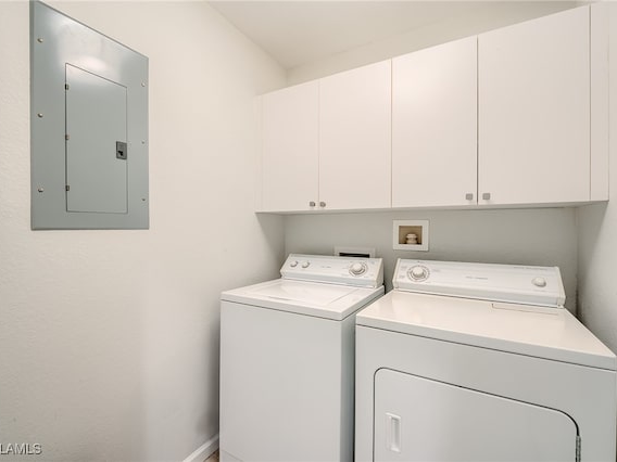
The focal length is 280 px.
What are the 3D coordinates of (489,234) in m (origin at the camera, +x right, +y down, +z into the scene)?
(1.01, 0.02, 1.54)

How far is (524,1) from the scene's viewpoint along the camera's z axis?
1462mm

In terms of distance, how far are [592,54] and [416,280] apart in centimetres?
117

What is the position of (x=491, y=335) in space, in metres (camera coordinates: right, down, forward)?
(0.58, 0.33, 0.88)

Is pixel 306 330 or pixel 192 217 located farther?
pixel 192 217

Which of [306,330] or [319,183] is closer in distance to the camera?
[306,330]

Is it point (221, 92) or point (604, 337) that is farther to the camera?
point (221, 92)

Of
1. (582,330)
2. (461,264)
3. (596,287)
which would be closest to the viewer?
(582,330)

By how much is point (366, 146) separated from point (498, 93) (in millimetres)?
608

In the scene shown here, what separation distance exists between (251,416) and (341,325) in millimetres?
691

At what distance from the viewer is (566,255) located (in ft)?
4.53

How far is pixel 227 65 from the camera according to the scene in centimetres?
168

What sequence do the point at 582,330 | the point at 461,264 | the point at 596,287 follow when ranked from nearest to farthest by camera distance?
1. the point at 582,330
2. the point at 596,287
3. the point at 461,264

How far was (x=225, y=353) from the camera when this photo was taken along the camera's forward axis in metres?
1.43

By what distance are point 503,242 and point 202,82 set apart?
6.08ft

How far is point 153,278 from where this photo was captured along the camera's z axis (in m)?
1.31

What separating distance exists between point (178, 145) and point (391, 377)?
1402mm

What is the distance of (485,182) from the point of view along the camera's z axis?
1229 mm

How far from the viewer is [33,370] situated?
96 cm

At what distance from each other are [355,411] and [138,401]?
96 centimetres

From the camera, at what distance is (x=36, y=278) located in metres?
0.96

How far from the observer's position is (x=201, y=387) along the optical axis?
1541 mm

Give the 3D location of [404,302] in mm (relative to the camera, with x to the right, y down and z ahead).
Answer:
(455, 335, 1308)
